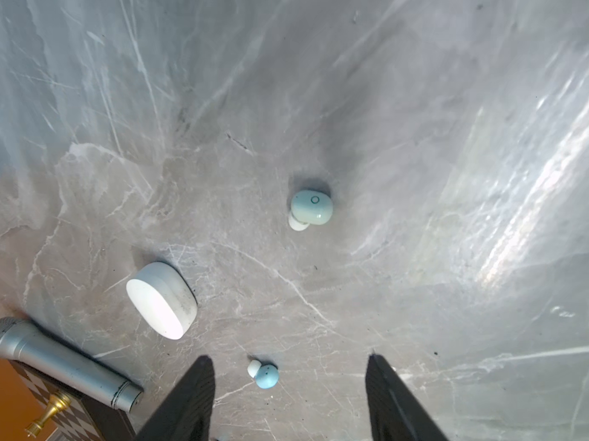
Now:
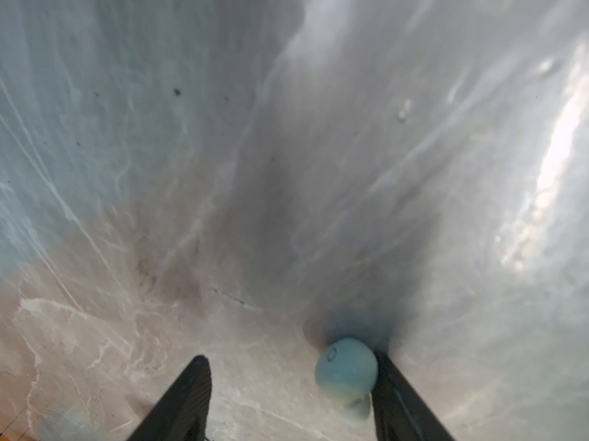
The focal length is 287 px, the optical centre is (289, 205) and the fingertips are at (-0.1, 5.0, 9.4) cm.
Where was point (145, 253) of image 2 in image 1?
[187, 102]
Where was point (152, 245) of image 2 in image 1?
[194, 96]
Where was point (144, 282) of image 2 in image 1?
[179, 128]
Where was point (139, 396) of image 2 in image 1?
[144, 245]
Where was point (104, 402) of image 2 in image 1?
[110, 255]
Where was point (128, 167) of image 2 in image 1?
[194, 34]
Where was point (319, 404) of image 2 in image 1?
[281, 241]
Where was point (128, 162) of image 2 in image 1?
[195, 30]
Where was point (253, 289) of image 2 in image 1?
[254, 136]
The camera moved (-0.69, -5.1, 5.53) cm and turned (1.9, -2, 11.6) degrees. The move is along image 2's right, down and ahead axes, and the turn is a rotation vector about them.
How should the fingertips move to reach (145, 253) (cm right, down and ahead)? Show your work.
Same point in image 1: (187, 102)
Lens distortion: small, but non-square pixels can throw off triangulation
Depth ≈ 10.2 cm
Right of the camera = (x − centre x) × depth ÷ focal length = (145 − 289) × 10.2 ÷ 287 = -5.1 cm
Down from the camera = (y − centre y) × depth ÷ focal length = (253 − 205) × 10.2 ÷ 287 = 1.7 cm
Offset = (right, down, depth) − fingertips = (-5.1, 1.7, 10.2) − (-0.1, 5.0, 9.4) = (-5.0, -3.3, 0.8) cm
Between the fingers? no
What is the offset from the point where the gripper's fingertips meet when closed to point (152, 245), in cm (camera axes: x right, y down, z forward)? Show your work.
Same point in image 1: (194, 96)
Lens distortion: small, but non-square pixels can throw off triangulation
Depth ≈ 9.9 cm
Right of the camera = (x − centre x) × depth ÷ focal length = (152 − 289) × 9.9 ÷ 287 = -4.7 cm
Down from the camera = (y − centre y) × depth ÷ focal length = (245 − 205) × 9.9 ÷ 287 = 1.4 cm
Offset = (right, down, depth) − fingertips = (-4.7, 1.4, 9.9) − (-0.1, 5.0, 9.4) = (-4.6, -3.6, 0.5) cm
Between the fingers? no
